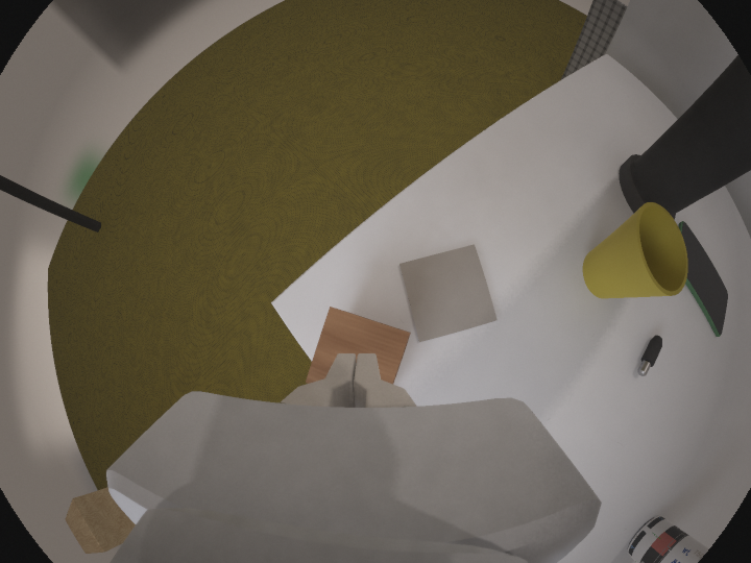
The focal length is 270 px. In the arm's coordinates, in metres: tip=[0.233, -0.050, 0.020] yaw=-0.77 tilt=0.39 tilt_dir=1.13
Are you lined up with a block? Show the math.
Block: at (358, 340)
Spot straight below the gripper: (369, 366)
Gap right in the picture: about -0.006 m
Gap up in the picture: about 0.015 m
Picture right, in the arm's axes = (cos(yaw), sin(yaw)) = (cos(-0.77), sin(-0.77)) = (0.718, -0.696)
Picture up, in the arm's axes = (-sin(yaw), cos(yaw)) = (0.696, 0.718)
Move = gap right * picture right + gap up * picture up = -0.006 * (0.718, -0.696) + 0.015 * (0.696, 0.718) = (0.006, 0.015) m
Goal = tip + move = (0.233, -0.050) + (0.006, 0.015) = (0.239, -0.035) m
Length of the move = sqrt(0.006^2 + 0.015^2) = 0.016 m
Lined up (within 0.02 m)? 0.016 < 0.02, so yes
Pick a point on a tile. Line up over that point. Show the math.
Tile: at (447, 293)
Spot straight below the gripper: (369, 366)
Gap right in the picture: about 0.053 m
Gap up in the picture: about 0.047 m
Picture right, in the arm's axes = (cos(yaw), sin(yaw)) = (cos(-0.77), sin(-0.77)) = (0.718, -0.696)
Picture up, in the arm's axes = (-sin(yaw), cos(yaw)) = (0.696, 0.718)
Move = gap right * picture right + gap up * picture up = 0.053 * (0.718, -0.696) + 0.047 * (0.696, 0.718) = (0.071, -0.003) m
Goal = tip + move = (0.233, -0.050) + (0.071, -0.003) = (0.304, -0.053) m
Length of the move = sqrt(0.071^2 + (-0.003)^2) = 0.071 m
Lined up already (within 0.02 m)? 0.071 >= 0.02, so no
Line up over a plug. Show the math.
Plug: at (650, 355)
Spot straight below the gripper: (369, 366)
Gap right in the picture: about 0.255 m
Gap up in the picture: about -0.024 m, after correcting for the viewing angle (in raw pixels, the point is above the landing spot)
Picture right, in the arm's axes = (cos(yaw), sin(yaw)) = (cos(-0.77), sin(-0.77)) = (0.718, -0.696)
Picture up, in the arm's axes = (-sin(yaw), cos(yaw)) = (0.696, 0.718)
Move = gap right * picture right + gap up * picture up = 0.255 * (0.718, -0.696) + (-0.024) * (0.696, 0.718) = (0.166, -0.195) m
Goal = tip + move = (0.233, -0.050) + (0.166, -0.195) = (0.399, -0.245) m
Length of the move = sqrt(0.166^2 + (-0.195)^2) = 0.256 m
Lined up already (within 0.02 m)? 0.256 >= 0.02, so no
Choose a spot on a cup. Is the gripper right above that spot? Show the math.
Cup: at (627, 261)
Spot straight below the gripper: (369, 366)
Gap right in the picture: about 0.173 m
Gap up in the picture: about 0.052 m
Picture right, in the arm's axes = (cos(yaw), sin(yaw)) = (cos(-0.77), sin(-0.77)) = (0.718, -0.696)
Picture up, in the arm's axes = (-sin(yaw), cos(yaw)) = (0.696, 0.718)
Move = gap right * picture right + gap up * picture up = 0.173 * (0.718, -0.696) + 0.052 * (0.696, 0.718) = (0.160, -0.083) m
Goal = tip + move = (0.233, -0.050) + (0.160, -0.083) = (0.393, -0.133) m
Length of the move = sqrt(0.160^2 + (-0.083)^2) = 0.180 m
Lined up (within 0.02 m)? 0.180 >= 0.02, so no
